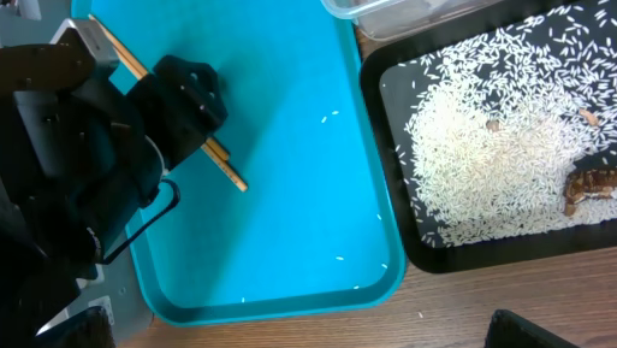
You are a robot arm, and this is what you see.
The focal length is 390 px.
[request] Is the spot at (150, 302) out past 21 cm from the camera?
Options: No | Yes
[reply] Yes
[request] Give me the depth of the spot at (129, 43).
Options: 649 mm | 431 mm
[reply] 431 mm
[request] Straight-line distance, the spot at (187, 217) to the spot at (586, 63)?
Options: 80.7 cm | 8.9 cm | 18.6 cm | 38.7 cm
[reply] 38.7 cm
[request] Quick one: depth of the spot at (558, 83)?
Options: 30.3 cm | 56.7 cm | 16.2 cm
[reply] 30.3 cm
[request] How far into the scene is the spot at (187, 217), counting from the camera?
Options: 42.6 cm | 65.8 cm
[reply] 42.6 cm
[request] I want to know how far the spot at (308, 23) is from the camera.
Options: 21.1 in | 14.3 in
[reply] 14.3 in
